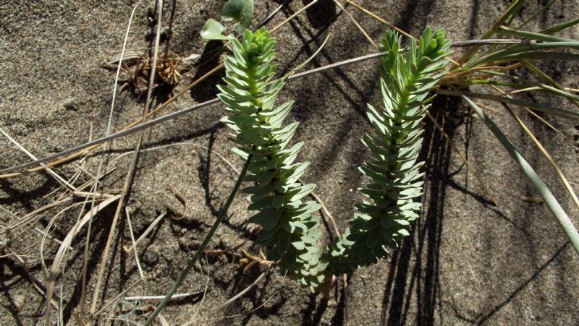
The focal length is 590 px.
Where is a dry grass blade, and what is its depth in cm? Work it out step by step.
Location: (463, 158)
Endpoints: (426, 110), (498, 205)
Apparent span = sqrt((498 - 426)^2 + (205 - 110)^2) = 119 px
True span ≈ 9.3 cm
Distance from the camera = focal length * true span / apparent span = 590 * 9.3 / 119 = 46.1 cm
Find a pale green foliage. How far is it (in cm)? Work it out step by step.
Location: (271, 158)
Endpoints: (244, 32), (303, 284)
Apparent span = sqrt((303 - 244)^2 + (284 - 32)^2) = 259 px
True span ≈ 15.5 cm
Distance from the camera = focal length * true span / apparent span = 590 * 15.5 / 259 = 35.3 cm
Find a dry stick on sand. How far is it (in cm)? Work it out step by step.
Location: (134, 242)
Endpoints: (125, 207), (142, 277)
Apparent span = sqrt((142 - 125)^2 + (277 - 207)^2) = 72 px
True span ≈ 5.5 cm
Distance from the camera = focal length * true span / apparent span = 590 * 5.5 / 72 = 45.1 cm
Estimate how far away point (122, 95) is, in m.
0.47
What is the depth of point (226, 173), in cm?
46.3
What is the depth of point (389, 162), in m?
0.36
